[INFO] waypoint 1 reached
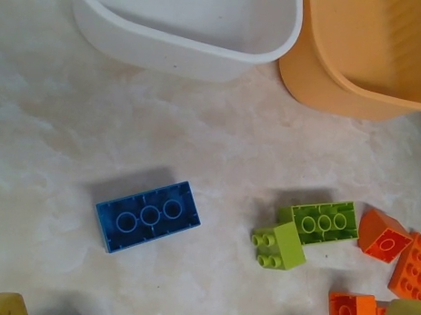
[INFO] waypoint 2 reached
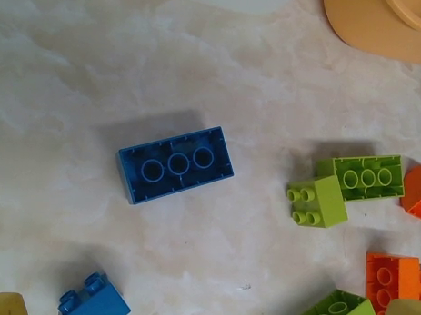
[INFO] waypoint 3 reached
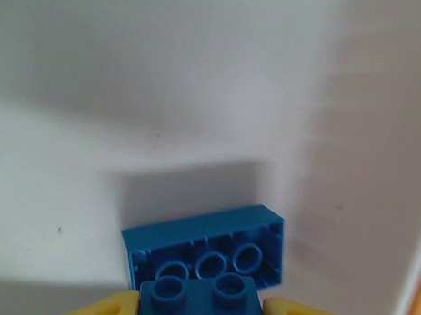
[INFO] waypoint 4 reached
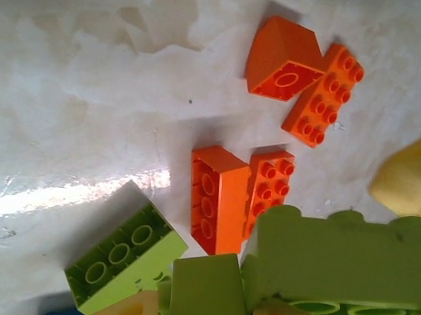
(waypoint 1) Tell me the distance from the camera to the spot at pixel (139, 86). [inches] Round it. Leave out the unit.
11

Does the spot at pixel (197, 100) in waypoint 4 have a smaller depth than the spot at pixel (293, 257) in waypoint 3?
no

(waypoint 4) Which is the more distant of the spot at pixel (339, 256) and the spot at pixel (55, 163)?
spot at pixel (55, 163)

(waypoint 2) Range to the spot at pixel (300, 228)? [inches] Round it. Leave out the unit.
10

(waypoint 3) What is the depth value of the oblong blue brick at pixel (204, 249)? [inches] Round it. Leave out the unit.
5

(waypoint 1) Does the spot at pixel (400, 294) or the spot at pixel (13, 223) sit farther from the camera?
spot at pixel (400, 294)

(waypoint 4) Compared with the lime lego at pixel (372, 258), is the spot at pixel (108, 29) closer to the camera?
no

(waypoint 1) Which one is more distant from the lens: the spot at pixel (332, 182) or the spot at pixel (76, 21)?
spot at pixel (332, 182)

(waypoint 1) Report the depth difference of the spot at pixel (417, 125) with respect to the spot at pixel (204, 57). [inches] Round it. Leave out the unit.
6

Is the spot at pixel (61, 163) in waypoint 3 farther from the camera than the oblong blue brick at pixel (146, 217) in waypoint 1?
no

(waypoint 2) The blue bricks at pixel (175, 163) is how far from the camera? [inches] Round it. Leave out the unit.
8

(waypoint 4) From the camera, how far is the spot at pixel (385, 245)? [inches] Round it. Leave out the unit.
3

